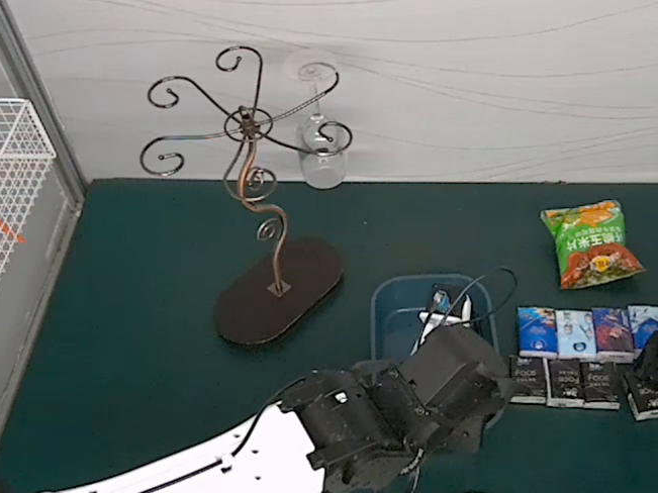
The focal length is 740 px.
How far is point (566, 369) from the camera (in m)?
0.99
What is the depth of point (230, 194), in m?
0.78
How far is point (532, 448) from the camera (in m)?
0.95
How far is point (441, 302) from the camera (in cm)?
65.4
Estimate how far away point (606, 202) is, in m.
1.16
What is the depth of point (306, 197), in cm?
101.1
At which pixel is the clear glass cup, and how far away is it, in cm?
(321, 166), 101.4 cm
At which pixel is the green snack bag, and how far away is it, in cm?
(591, 244), 109.9 cm
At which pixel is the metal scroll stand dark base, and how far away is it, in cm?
(250, 122), 86.2 cm
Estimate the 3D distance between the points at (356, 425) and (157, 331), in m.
0.62
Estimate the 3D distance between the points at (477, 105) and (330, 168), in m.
0.29
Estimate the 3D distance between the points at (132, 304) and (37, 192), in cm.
31.7
